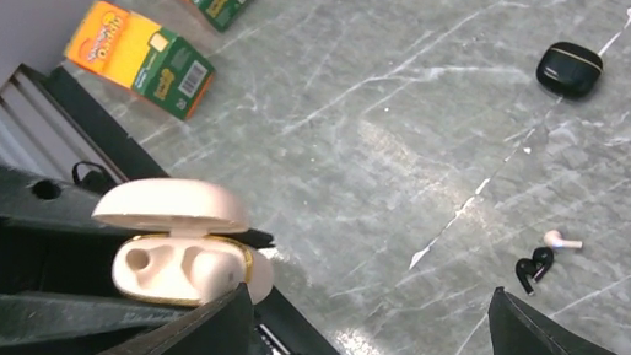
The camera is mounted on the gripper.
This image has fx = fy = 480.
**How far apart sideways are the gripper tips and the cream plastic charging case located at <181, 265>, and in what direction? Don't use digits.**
six centimetres left

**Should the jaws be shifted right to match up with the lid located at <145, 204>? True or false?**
false

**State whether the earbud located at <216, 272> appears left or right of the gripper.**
left

